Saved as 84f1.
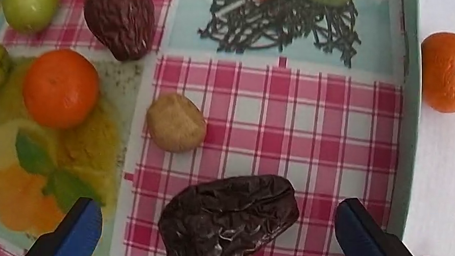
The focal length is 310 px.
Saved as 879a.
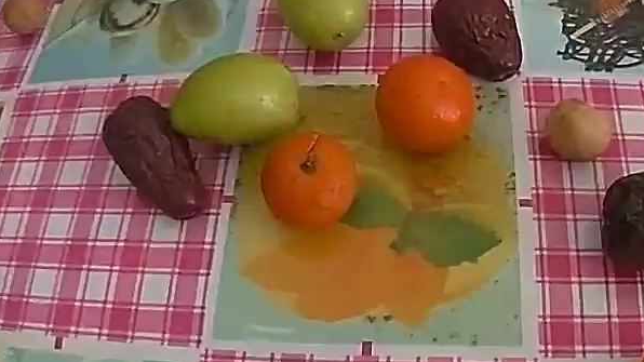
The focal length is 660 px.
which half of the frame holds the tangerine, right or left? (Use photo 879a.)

Right.

